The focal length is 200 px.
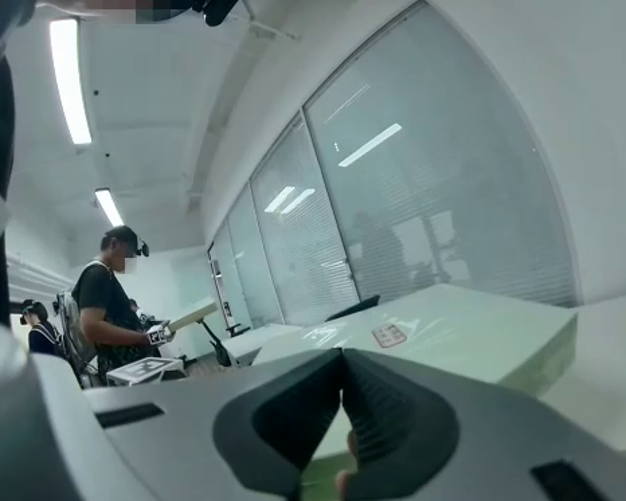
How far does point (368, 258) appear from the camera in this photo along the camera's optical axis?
1.12 meters

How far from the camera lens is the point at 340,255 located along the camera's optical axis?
1276 millimetres

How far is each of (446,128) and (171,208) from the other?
511.2cm

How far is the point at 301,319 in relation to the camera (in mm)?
1767

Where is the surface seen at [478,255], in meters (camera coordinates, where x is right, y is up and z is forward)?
(0.670, -0.023, 0.660)

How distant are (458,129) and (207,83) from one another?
248.1 centimetres

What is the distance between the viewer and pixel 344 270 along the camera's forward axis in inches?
49.90

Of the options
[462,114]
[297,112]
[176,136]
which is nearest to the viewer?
[462,114]

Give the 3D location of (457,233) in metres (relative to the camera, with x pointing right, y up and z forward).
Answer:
(0.605, 0.075, 0.721)

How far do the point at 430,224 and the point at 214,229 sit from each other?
356.6 cm

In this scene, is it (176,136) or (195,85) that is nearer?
(195,85)

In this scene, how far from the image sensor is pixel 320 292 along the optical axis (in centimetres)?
149.7

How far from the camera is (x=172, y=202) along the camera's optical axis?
4017 mm

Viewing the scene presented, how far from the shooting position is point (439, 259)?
0.80m

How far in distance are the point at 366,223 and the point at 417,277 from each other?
1.325 feet

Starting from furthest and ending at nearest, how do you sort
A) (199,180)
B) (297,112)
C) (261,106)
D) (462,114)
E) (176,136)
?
(199,180)
(176,136)
(261,106)
(297,112)
(462,114)

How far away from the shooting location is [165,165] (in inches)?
116.60

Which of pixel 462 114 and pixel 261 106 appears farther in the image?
pixel 261 106

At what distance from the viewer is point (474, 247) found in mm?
671

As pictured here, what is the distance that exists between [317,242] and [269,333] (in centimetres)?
99.1

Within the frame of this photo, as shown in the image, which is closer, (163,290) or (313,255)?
(313,255)

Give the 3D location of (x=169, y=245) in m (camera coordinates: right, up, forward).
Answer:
(-3.043, 0.109, 3.962)

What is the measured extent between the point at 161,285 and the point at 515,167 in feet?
16.56
